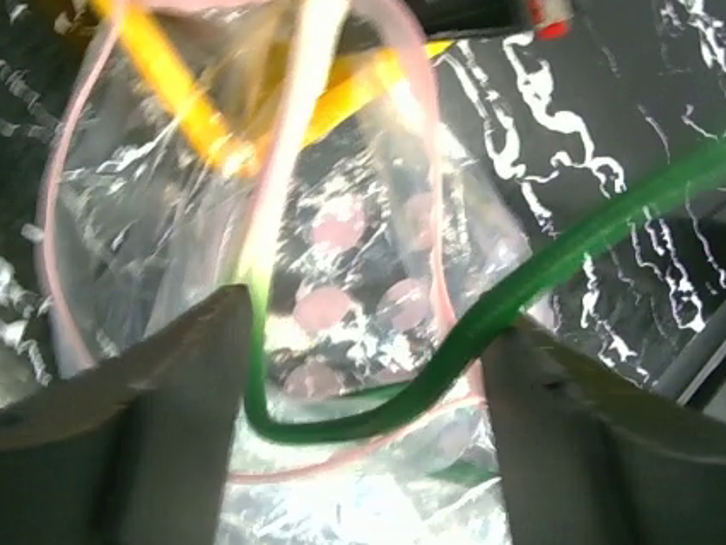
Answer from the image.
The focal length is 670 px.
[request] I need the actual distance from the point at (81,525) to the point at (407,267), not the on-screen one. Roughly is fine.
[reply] Approximately 27 centimeters
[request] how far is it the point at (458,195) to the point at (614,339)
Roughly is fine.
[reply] Approximately 14 centimeters
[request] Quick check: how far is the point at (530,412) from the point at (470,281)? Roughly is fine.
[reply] Approximately 24 centimeters
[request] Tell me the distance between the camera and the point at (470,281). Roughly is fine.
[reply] Approximately 35 centimeters
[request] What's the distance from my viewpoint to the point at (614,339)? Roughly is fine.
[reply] Approximately 40 centimeters
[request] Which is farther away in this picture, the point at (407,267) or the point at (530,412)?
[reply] The point at (407,267)
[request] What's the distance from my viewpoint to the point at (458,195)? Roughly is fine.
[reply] Approximately 35 centimeters
